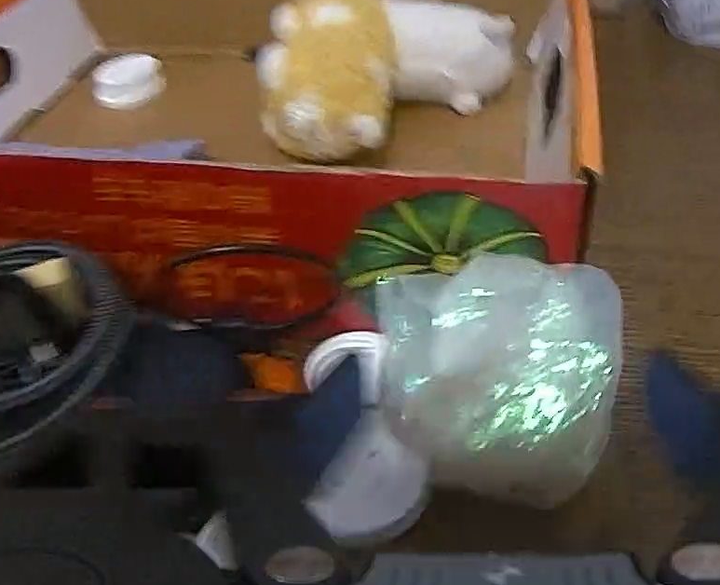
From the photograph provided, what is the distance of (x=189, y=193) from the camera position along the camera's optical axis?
190mm

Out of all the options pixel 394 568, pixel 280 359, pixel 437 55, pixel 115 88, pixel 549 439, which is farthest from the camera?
pixel 115 88

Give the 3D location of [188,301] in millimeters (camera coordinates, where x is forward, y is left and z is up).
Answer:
(218, 55, -4)

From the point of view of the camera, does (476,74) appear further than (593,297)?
Yes

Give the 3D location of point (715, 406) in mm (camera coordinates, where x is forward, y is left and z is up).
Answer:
(87, -48, -17)

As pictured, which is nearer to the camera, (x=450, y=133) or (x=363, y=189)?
(x=363, y=189)

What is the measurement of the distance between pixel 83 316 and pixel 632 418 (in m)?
0.160

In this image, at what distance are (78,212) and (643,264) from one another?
7.61 inches

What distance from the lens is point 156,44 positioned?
405mm

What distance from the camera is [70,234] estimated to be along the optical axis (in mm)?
211

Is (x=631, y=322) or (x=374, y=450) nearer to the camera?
(x=374, y=450)

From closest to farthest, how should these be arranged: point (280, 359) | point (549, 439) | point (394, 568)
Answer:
point (394, 568)
point (549, 439)
point (280, 359)

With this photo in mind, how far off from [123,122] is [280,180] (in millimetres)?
209

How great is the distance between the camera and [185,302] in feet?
0.717

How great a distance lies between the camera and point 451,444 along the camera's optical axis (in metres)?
0.143

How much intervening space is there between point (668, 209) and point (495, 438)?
0.164 m

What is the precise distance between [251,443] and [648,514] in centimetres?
12.6

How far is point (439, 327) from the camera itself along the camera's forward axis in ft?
0.465

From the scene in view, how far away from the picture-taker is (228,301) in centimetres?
21.5

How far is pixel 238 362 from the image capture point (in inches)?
7.81

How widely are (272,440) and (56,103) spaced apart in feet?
1.172

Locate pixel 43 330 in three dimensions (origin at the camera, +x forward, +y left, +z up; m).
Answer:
(0.180, 0.089, -0.013)

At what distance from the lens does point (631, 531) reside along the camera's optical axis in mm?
163
